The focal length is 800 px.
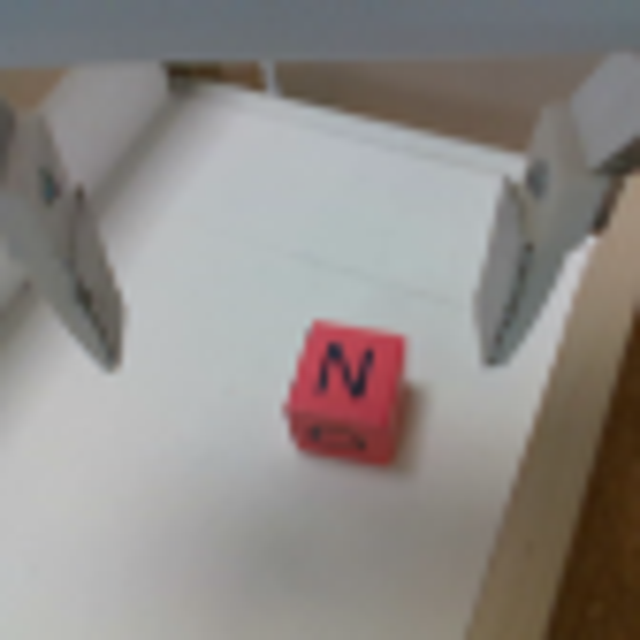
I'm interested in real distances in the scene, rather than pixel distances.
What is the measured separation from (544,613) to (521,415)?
0.11 metres

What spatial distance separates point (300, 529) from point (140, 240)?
149mm

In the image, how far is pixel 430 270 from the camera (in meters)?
0.33

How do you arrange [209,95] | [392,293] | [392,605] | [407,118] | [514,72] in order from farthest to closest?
1. [407,118]
2. [514,72]
3. [209,95]
4. [392,293]
5. [392,605]

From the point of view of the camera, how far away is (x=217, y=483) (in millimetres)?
283

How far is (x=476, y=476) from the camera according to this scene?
0.906 ft

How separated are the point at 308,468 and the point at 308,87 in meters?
0.32

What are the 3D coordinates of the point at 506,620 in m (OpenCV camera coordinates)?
(0.041, 0.069, 0.186)

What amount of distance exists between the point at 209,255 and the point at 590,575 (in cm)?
19.4

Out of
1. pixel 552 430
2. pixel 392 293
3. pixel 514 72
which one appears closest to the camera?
pixel 552 430

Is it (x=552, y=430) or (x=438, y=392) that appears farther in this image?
(x=438, y=392)

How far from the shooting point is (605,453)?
0.987ft

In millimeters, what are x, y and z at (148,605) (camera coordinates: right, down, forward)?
(-58, 92, 261)

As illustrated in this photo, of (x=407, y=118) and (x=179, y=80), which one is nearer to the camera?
(x=179, y=80)

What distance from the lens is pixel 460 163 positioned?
14.12 inches

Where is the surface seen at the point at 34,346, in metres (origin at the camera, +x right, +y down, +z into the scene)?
(-0.116, 0.010, 0.320)

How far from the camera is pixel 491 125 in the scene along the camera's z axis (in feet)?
1.56

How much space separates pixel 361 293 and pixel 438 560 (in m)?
0.11

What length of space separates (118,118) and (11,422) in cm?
14.5

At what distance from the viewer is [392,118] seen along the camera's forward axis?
493 mm

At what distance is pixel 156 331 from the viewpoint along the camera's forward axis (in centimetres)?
32.1

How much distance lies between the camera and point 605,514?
296 millimetres

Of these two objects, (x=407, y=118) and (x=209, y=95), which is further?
(x=407, y=118)
